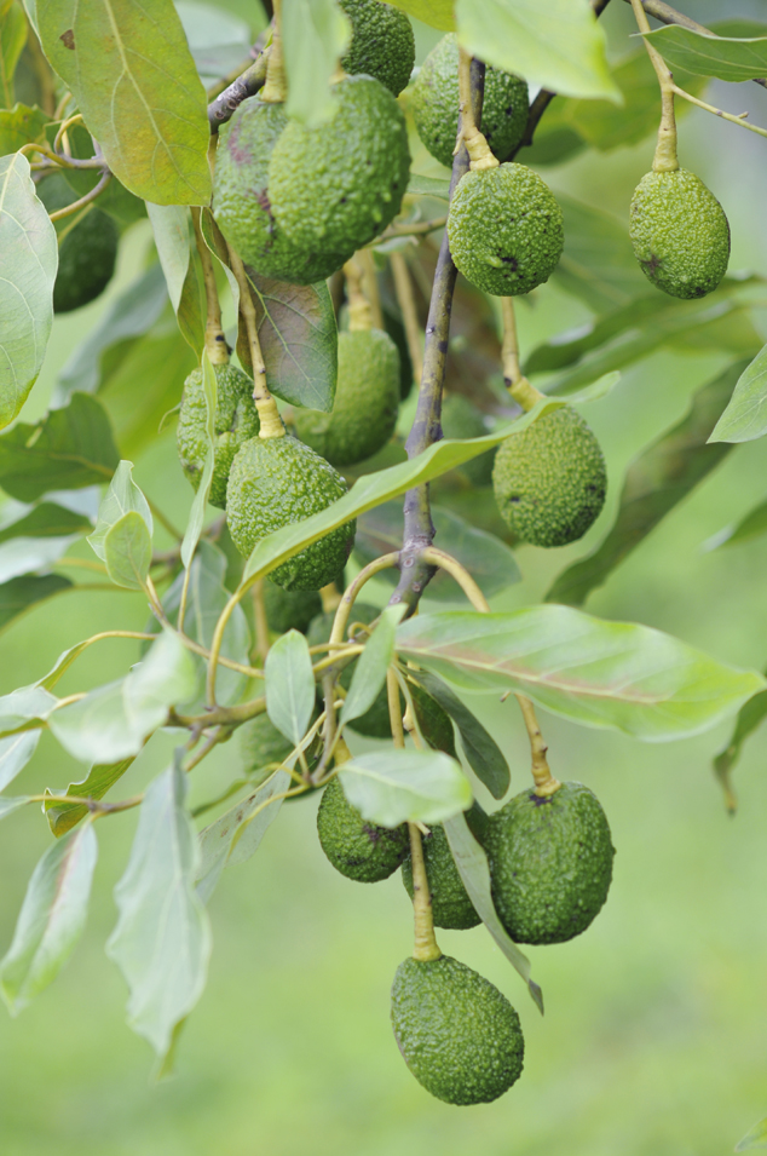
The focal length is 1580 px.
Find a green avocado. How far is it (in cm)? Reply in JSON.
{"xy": [254, 199], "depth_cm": 75.7}
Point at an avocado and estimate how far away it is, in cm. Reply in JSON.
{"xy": [549, 863], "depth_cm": 85.7}
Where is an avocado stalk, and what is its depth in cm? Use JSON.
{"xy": [469, 121], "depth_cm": 85.9}
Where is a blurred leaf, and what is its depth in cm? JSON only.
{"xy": [162, 914], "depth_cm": 70.0}
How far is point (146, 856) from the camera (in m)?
0.72
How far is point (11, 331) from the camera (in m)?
0.88
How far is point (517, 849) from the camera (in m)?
0.87
